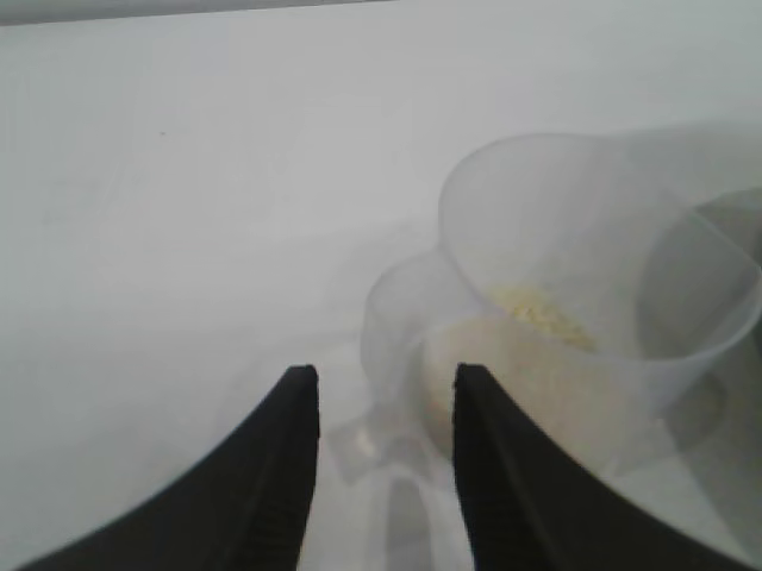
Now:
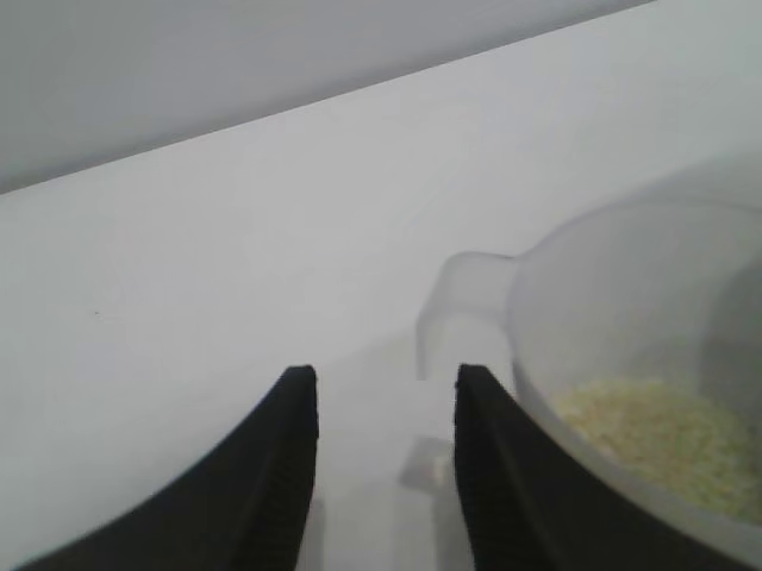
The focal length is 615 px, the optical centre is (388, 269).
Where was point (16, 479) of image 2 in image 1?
[91, 241]
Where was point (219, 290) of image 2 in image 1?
[267, 139]
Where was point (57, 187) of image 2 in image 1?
[130, 26]
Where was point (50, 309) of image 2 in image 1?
[122, 123]
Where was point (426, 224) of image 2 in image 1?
[450, 125]
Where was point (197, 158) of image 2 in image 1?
[257, 29]
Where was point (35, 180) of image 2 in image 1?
[108, 16]
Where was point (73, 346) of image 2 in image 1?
[141, 155]
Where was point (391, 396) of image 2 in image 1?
[397, 244]
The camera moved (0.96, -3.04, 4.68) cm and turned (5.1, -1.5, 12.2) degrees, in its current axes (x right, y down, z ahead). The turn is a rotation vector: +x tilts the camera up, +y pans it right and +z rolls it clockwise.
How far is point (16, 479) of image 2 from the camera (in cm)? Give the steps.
In image 1: (91, 241)
Lens distortion: small
Without the rotation = (91, 241) rotated by (-5.1, 1.5, -12.2) degrees = (116, 357)
Shift in y = 357 - 479 = -122 px
Pixels from centre = 357 - 269 = 88 px
Depth = (focal length * move down - pixels from centre * move ahead) / shift = (615 * (-3.04) - 88 * 4.68) / (-122) = (-1869.6 - 411.84) / (-122) = -2281.44 / (-122) = 18.7 cm
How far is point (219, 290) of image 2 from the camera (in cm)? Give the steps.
In image 1: (267, 139)
Lens distortion: small
Without the rotation = (267, 139) rotated by (-5.1, 1.5, -12.2) degrees = (266, 222)
Shift in y = 222 - 290 = -68 px
Pixels from centre = 222 - 269 = -47 px
Depth = (focal length * move down - pixels from centre * move ahead) / shift = (615 * (-3.04) - (-47) * 4.68) / (-68) = (-1869.6 - (-219.96)) / (-68) = -1649.64 / (-68) = 24.3 cm
